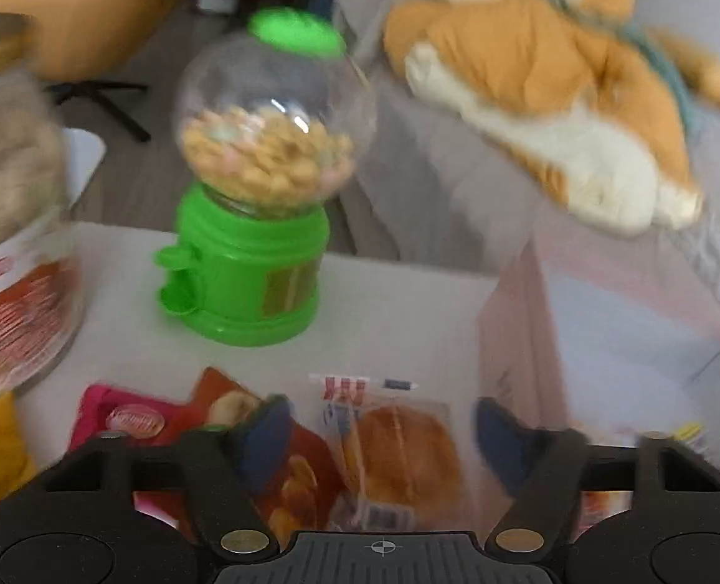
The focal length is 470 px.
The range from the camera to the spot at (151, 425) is 160 mm.
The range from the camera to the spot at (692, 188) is 768 mm.
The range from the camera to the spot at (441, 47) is 796 mm.
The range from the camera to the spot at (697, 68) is 764 mm.
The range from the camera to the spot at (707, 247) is 784 mm.
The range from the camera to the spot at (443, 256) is 681 mm.
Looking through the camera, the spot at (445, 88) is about 837 mm away.
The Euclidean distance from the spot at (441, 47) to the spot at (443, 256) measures 433 mm.
